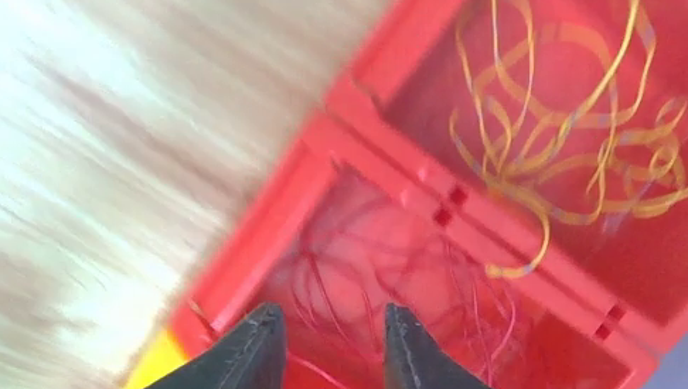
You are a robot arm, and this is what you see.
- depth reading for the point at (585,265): 31.9 centimetres.
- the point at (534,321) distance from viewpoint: 32.9 centimetres.
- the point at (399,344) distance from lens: 11.2 centimetres.
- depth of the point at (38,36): 27.1 centimetres.
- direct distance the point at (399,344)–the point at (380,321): 21.2 centimetres.
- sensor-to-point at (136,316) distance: 30.4 centimetres.
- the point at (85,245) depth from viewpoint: 29.3 centimetres.
